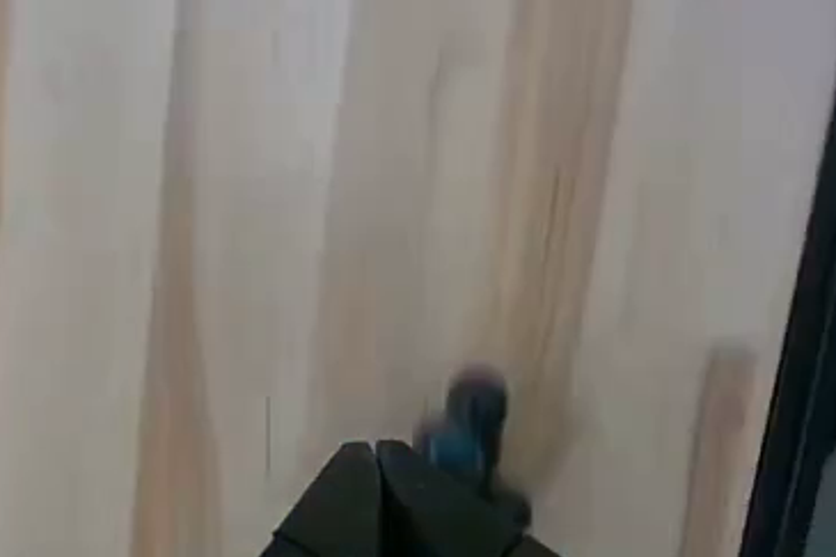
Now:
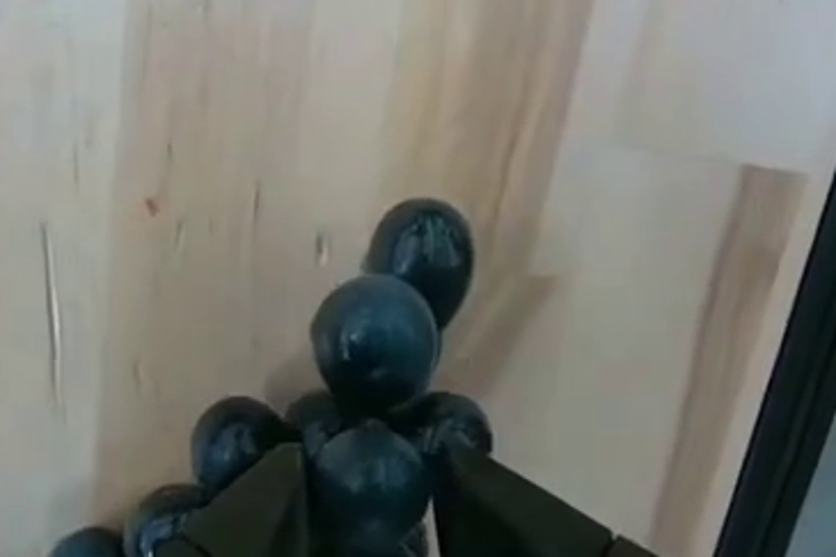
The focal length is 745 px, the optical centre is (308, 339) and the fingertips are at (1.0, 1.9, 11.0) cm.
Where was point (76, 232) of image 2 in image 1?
[286, 391]
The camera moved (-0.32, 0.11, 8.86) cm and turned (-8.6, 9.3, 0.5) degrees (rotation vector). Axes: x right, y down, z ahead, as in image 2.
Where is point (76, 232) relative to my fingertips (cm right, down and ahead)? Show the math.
Match in image 1: (286, 391)
Lens distortion: small
With the camera's turn undone = (286, 391) rotated by (8.6, -9.3, -0.5) degrees = (163, 279)
Parallax in x = 163 − 76 = 87 px
Pixels from centre = 163 − 308 = -145 px
Depth = (focal length × move right − pixels from centre × move ahead) / parallax = (745 × (-0.32) − (-145) × 8.86) / 87 = (-238.4 − (-1284.7)) / 87 = 1046.3 / 87 = 12.0 cm
Right of the camera = (x − centre x) × depth / focal length = (76 − 308) × 12.0 / 745 = -3.7 cm
Down from the camera = (y − centre y) × depth / focal length = (232 − 339) × 12.0 / 745 = -1.7 cm
From the fingertips = (right, down, depth) − fingertips = (-3.7, -1.7, 12.0) − (1.0, 1.9, 11.0) = (-4.7, -3.6, 1.0) cm
Between the fingers? no
